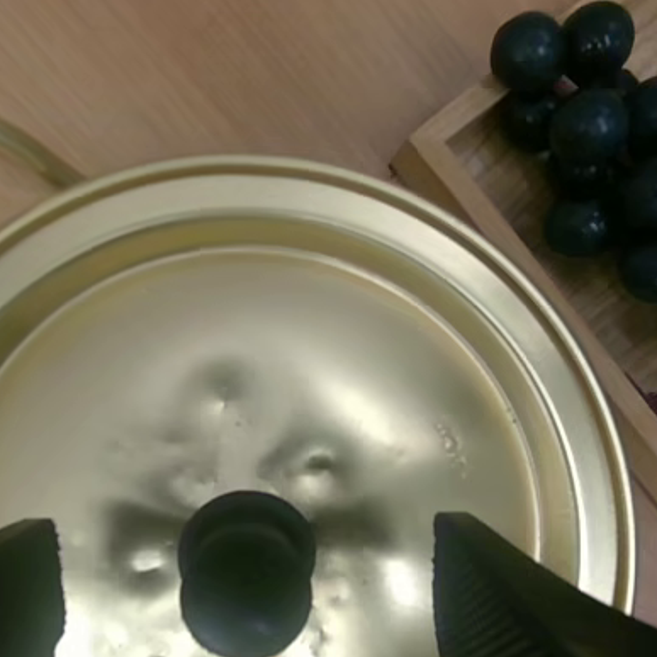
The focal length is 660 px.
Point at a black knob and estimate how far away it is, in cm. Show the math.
Pixel: (247, 572)
Edge pixels: (180, 576), (311, 576)
Span in the image = 311 - 180 = 131 px
Physical span ≈ 2.3 cm
Distance from the camera = focal length * physical span / span in the image = 660 * 2.3 / 131 = 11.6 cm
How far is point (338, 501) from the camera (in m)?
0.14
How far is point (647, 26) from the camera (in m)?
0.22
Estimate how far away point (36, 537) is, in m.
0.11
